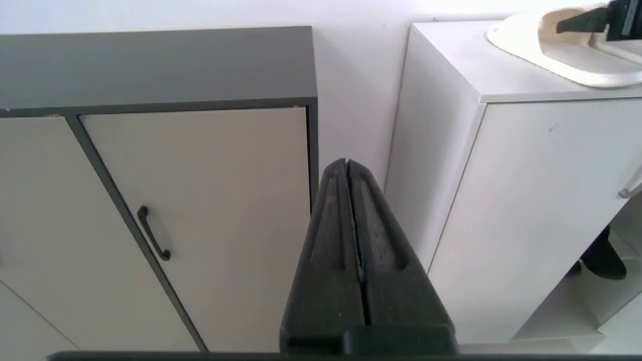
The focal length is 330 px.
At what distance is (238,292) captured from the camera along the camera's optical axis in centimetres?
55.7

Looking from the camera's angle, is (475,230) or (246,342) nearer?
(475,230)

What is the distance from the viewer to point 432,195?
49.8 cm

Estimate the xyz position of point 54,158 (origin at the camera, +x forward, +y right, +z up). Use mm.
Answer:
(375, -296, 28)

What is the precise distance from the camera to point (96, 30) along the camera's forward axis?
21.30 inches

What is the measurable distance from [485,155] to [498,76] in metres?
0.091

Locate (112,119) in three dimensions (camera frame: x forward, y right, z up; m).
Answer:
(0.346, -0.213, 0.067)

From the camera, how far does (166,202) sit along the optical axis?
0.419m

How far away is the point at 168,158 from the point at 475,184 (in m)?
0.376

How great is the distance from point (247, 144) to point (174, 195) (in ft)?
0.409

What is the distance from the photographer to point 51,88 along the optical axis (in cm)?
37.2

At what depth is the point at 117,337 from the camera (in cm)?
66.0

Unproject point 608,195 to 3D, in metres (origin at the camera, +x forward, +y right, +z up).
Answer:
(0.449, 0.399, -0.015)

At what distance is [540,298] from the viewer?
636 mm

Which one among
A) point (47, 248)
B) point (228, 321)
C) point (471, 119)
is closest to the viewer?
point (471, 119)

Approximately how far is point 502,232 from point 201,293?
1.601 feet

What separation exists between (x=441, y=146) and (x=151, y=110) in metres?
0.360

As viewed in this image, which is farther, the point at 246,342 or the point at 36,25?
the point at 246,342

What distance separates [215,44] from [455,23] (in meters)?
0.387

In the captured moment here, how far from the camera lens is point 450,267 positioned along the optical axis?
0.543 m

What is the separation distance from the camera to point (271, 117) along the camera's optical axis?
13.55 inches

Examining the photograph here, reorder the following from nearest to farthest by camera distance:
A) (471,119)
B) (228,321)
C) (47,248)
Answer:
(471,119)
(47,248)
(228,321)
